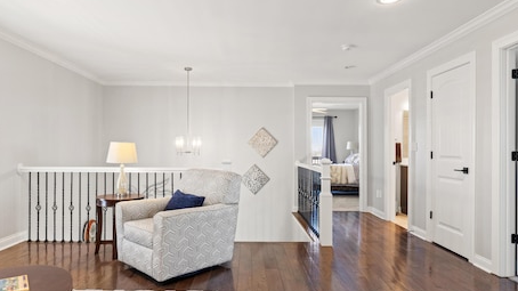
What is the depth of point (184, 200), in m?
3.301
